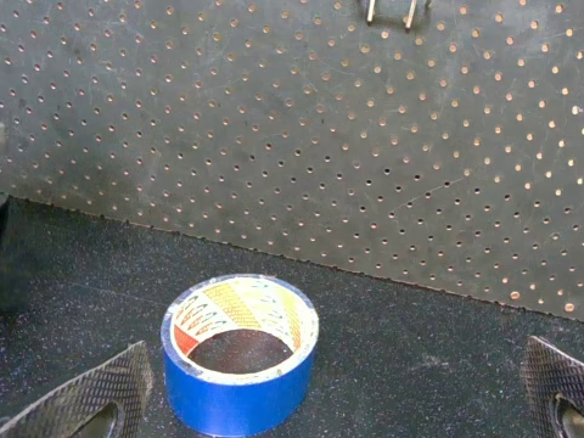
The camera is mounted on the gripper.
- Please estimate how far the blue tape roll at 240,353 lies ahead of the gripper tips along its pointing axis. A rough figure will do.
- It's 13 cm.
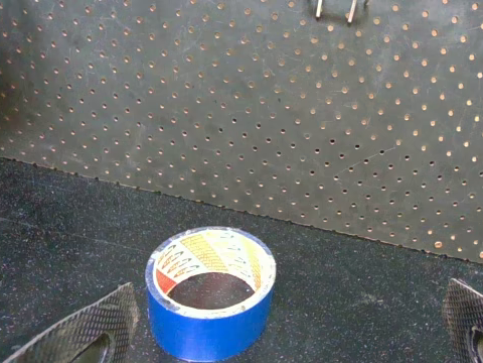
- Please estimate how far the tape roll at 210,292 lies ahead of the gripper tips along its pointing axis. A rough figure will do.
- It's 13 cm.
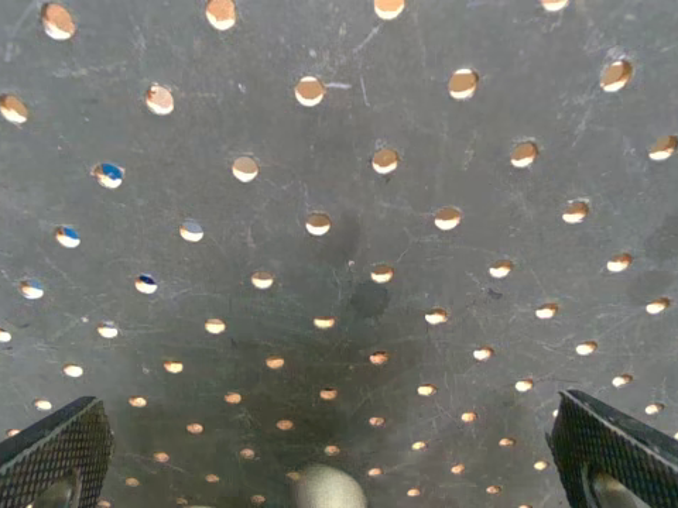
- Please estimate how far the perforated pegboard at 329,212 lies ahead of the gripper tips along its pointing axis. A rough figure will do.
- It's 2 cm.
